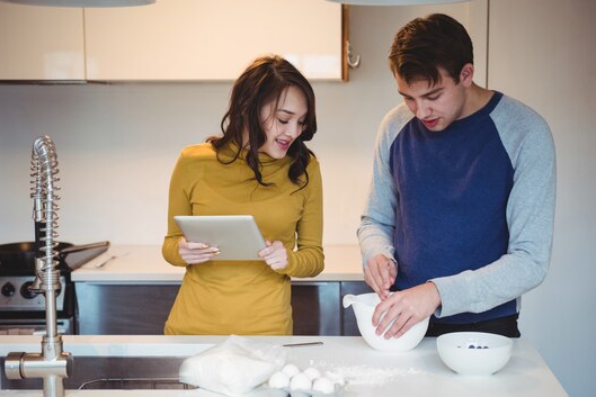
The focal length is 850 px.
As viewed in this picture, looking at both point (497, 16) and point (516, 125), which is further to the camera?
point (497, 16)

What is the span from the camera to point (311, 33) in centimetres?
312

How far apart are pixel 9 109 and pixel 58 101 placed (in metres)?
0.21

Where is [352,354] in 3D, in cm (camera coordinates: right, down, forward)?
(12, 36, 195)

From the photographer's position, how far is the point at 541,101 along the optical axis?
10.5 ft

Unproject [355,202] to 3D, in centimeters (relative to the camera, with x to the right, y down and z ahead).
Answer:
(25, 2, 366)

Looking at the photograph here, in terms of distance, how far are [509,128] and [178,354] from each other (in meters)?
0.96

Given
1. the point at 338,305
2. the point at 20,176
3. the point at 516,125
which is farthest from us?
the point at 20,176

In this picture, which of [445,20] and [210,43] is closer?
[445,20]

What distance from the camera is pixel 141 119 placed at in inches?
144

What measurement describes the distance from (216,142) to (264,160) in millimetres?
142

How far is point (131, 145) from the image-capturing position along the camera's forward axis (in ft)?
12.1

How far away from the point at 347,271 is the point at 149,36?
1.14 m

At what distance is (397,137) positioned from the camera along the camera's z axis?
2.24m

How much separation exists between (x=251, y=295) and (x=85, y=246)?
1379 mm

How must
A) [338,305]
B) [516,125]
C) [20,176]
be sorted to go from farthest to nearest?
[20,176] > [338,305] > [516,125]

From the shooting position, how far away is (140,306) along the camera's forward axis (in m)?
3.13

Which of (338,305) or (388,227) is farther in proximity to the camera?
(338,305)

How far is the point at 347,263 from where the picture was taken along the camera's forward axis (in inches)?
126

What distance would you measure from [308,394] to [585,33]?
2.13 m

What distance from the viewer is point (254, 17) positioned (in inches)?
123

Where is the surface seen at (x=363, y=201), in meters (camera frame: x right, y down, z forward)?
(0.28, 0.01, 3.63)

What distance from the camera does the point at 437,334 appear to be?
2.16m
